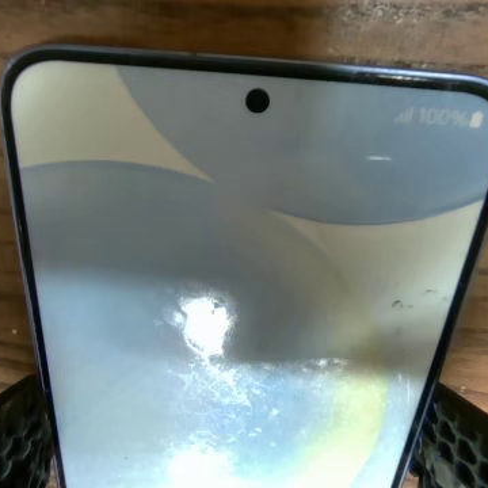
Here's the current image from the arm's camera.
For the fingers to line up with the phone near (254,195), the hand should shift 0.003 meters to the right.
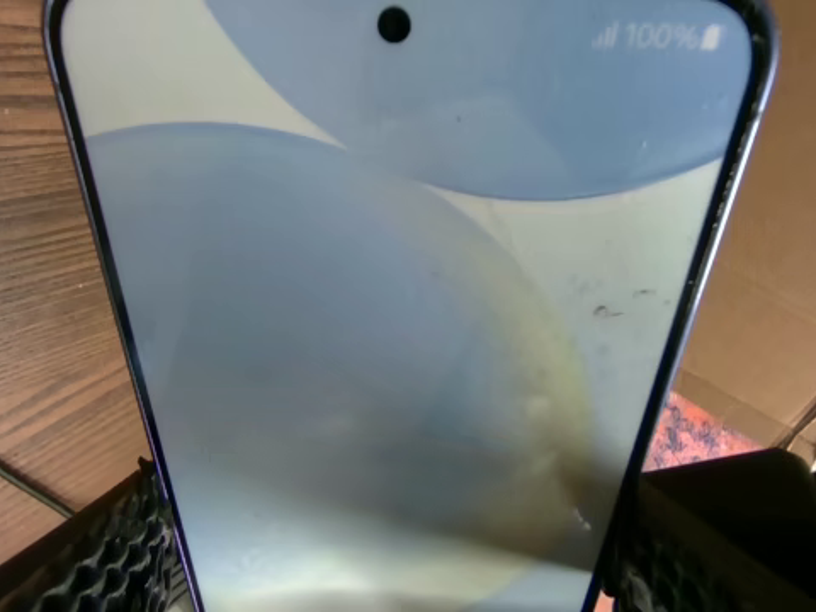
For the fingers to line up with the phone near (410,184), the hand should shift 0.002 meters to the right.
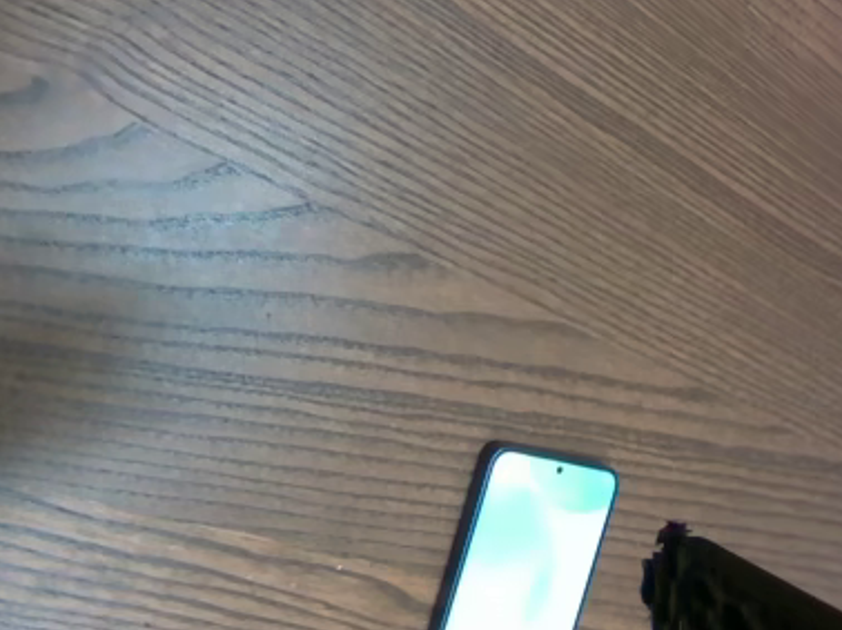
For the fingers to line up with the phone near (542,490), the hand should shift 0.096 meters to the right.
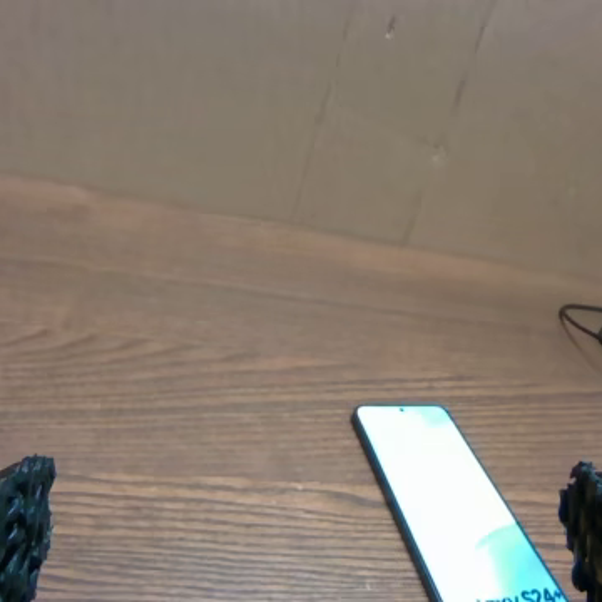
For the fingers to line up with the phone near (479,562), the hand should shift 0.088 meters to the right.
